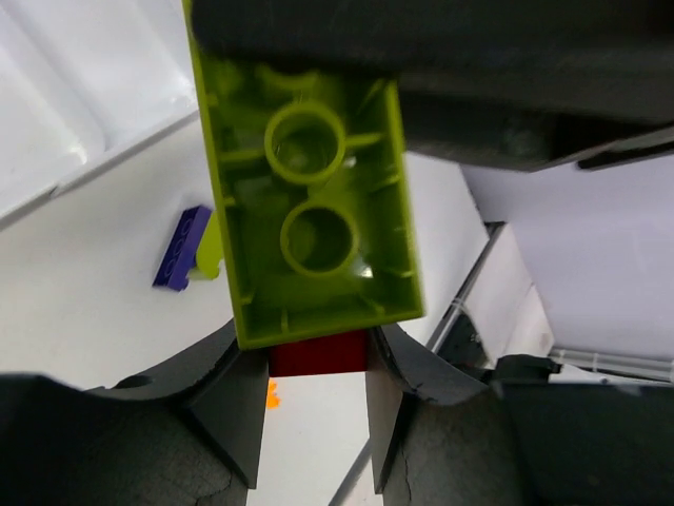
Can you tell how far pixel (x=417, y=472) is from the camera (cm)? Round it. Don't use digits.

six centimetres

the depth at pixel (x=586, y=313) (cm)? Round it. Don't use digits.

sixty-nine centimetres

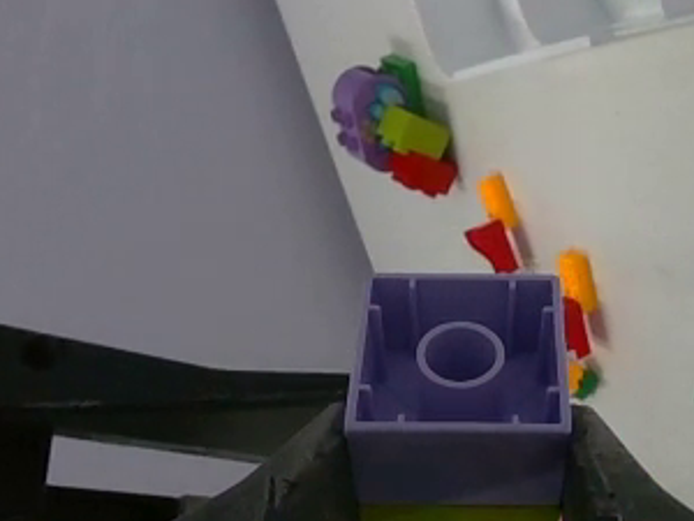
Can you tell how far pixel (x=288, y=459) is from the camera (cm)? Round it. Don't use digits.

twelve centimetres

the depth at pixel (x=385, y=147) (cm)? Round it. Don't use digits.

fifty-seven centimetres

